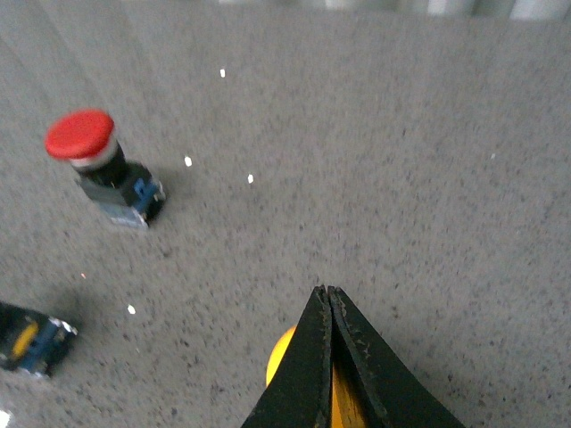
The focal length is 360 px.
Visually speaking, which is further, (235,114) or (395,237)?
(235,114)

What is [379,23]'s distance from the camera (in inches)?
14.72

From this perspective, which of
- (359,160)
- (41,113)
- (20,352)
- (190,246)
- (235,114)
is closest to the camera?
(20,352)

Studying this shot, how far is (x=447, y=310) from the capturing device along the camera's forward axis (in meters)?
0.196

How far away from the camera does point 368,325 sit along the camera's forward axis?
0.080m

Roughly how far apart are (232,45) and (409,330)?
331 millimetres

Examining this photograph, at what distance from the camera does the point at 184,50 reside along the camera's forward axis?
381 millimetres

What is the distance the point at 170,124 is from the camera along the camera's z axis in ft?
1.023

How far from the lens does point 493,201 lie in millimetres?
233

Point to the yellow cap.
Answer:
(276, 361)

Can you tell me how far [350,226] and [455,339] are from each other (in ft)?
0.291

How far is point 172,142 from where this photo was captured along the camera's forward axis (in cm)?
29.8

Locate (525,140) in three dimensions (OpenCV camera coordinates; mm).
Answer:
(178, -58, 261)

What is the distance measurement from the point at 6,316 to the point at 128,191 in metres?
0.090

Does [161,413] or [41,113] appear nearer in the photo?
[161,413]

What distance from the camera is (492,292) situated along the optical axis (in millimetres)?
199

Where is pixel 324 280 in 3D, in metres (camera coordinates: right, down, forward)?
(0.023, 0.037, 0.214)

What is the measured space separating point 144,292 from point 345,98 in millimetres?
223
